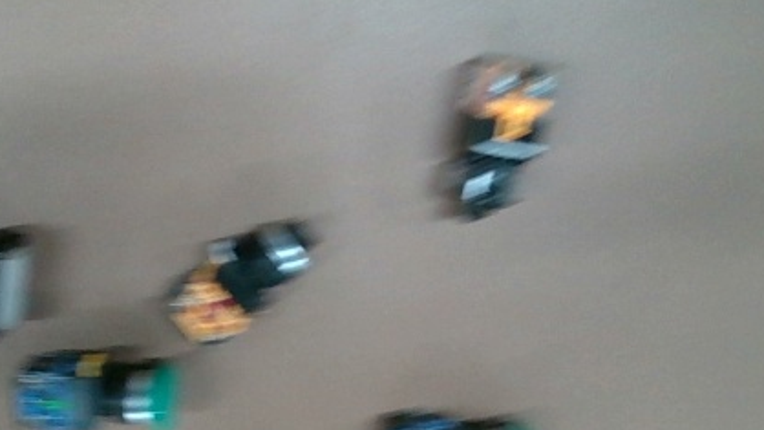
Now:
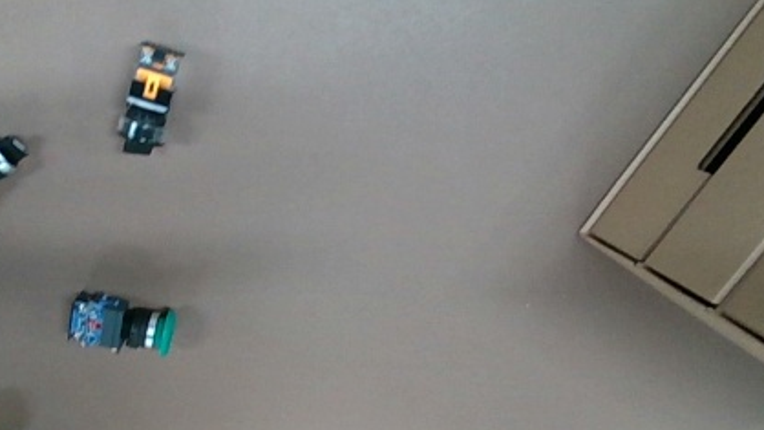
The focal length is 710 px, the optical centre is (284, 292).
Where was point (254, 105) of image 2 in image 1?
[634, 117]
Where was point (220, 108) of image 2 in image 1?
[585, 130]
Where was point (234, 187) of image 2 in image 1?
[605, 238]
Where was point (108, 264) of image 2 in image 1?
[429, 371]
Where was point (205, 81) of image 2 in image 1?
[564, 94]
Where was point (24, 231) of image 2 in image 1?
[312, 345]
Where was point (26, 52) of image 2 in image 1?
[306, 94]
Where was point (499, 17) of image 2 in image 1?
out of view
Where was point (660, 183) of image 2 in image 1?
out of view
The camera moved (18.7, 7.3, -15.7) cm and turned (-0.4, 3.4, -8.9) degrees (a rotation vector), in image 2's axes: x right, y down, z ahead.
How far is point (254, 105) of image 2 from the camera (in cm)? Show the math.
Same point in image 1: (634, 117)
Lens distortion: small
Corrected for the turn = (634, 117) rotated by (0.4, -3.4, 8.9) degrees = (606, 168)
Disparity in x = 606 - 254 = 352 px
Pixels from centre = 606 - 284 = 322 px
Depth = (focal length × move right - pixels from centre × move ahead) / disparity = (710 × 18.7 - 322 × (-15.7)) / 352 = (13277 - (-5055.4)) / 352 = 18332.4 / 352 = 52.1 cm
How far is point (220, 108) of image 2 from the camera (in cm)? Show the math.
Same point in image 1: (585, 130)
Lens distortion: small
Corrected for the turn = (585, 130) rotated by (0.4, -3.4, 8.9) degrees = (558, 173)
Disparity in x = 558 - 220 = 338 px
Pixels from centre = 558 - 284 = 274 px
Depth = (focal length × move right - pixels from centre × move ahead) / disparity = (710 × 18.7 - 274 × (-15.7)) / 338 = (13277 - (-4301.8)) / 338 = 17578.8 / 338 = 52.0 cm
